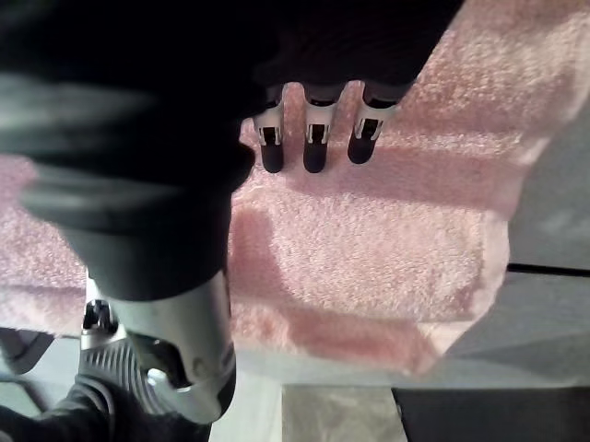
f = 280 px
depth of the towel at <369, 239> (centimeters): 19
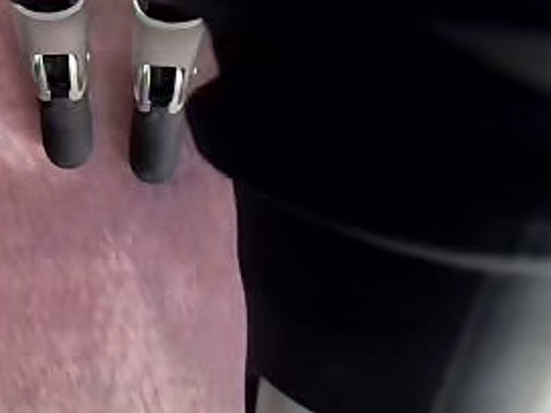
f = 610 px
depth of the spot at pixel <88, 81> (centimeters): 15
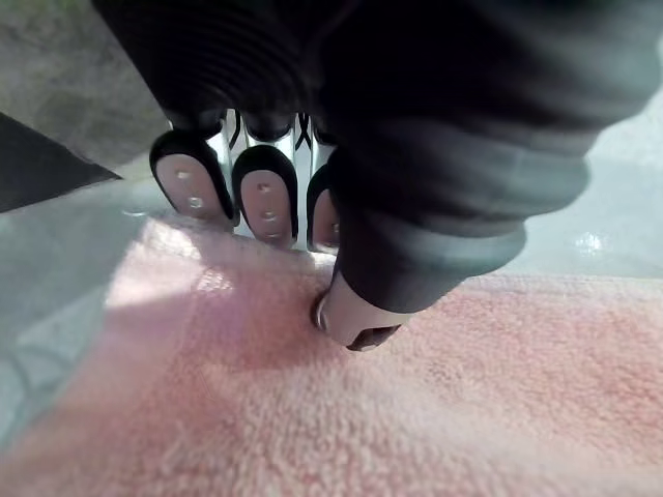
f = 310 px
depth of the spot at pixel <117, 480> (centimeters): 11
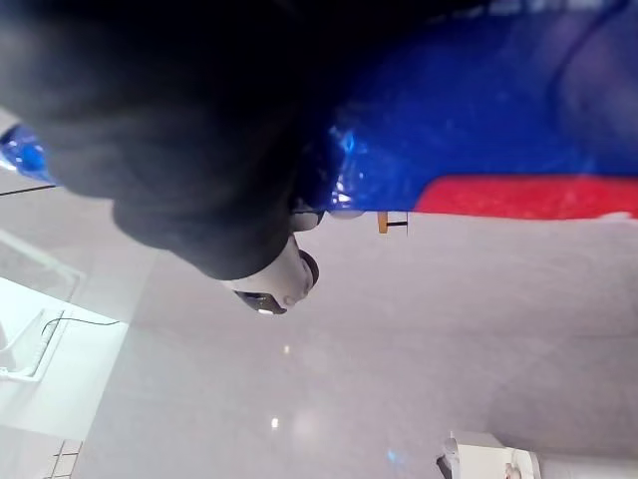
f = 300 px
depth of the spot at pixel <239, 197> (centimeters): 6
